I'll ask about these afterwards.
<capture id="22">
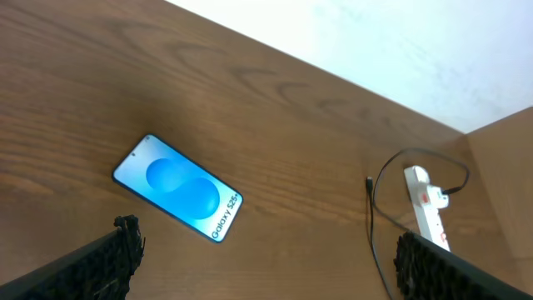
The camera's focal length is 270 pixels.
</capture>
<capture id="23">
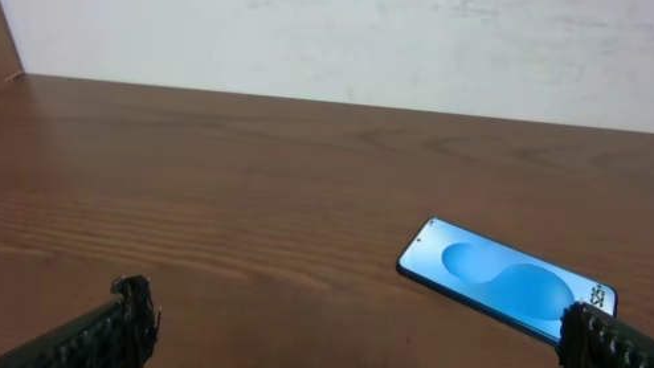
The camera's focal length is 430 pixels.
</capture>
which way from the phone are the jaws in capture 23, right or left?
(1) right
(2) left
2
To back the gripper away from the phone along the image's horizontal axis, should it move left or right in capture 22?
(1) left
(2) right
2
